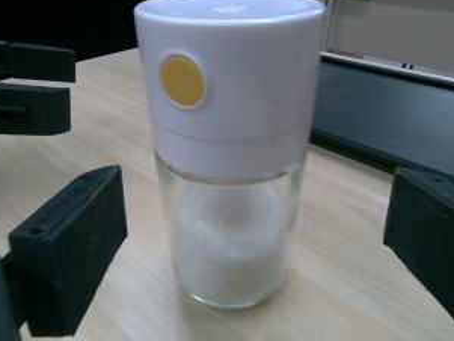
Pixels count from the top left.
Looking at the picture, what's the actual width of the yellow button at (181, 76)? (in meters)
About 0.014 m across.

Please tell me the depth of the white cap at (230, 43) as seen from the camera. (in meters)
Approximately 0.083 m.

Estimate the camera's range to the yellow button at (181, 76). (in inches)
3.6 in.

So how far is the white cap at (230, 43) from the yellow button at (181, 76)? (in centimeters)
1.7 cm

